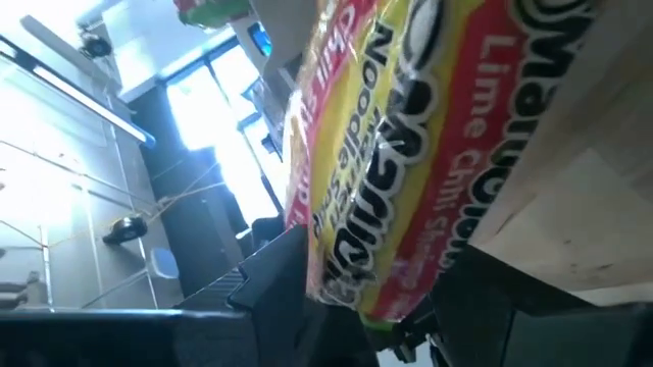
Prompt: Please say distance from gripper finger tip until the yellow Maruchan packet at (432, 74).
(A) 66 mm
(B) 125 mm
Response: (A)

